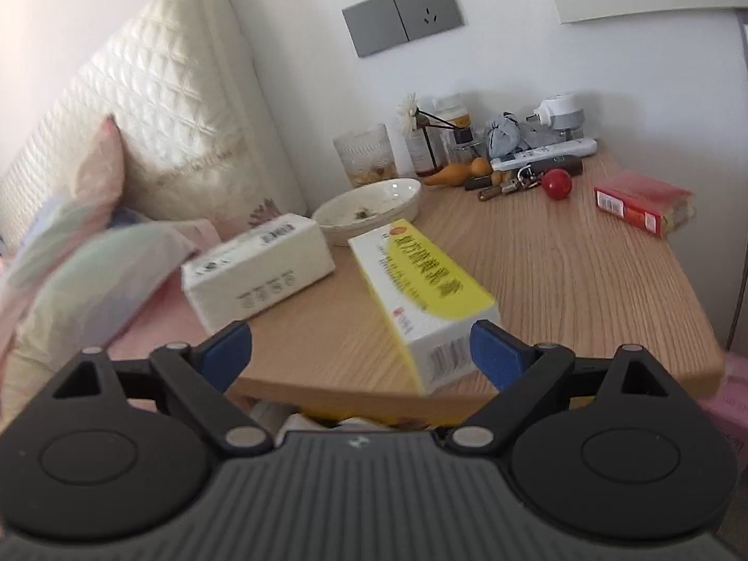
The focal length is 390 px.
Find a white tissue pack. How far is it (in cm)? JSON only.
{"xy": [254, 270], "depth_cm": 32.8}
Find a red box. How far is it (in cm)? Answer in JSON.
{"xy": [657, 207], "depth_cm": 22.7}
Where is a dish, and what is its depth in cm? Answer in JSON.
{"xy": [384, 195], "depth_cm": 50.0}
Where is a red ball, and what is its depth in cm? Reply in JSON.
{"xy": [556, 181], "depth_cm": 33.8}
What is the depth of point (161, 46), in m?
0.567
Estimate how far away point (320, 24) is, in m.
0.563
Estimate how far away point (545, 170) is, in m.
0.389
